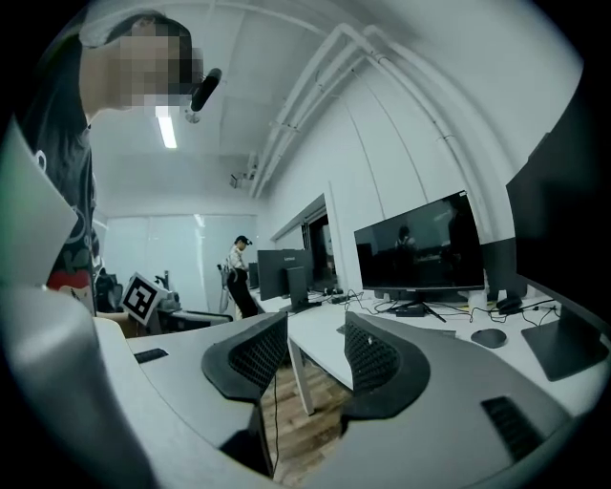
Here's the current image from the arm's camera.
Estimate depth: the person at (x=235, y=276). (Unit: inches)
55.7 in
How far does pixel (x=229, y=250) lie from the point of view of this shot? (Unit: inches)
114.3 in
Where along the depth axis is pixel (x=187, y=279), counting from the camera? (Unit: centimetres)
235.3 cm
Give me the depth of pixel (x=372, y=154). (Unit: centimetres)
96.6 cm
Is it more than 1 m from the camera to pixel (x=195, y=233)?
yes
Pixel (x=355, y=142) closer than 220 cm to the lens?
yes
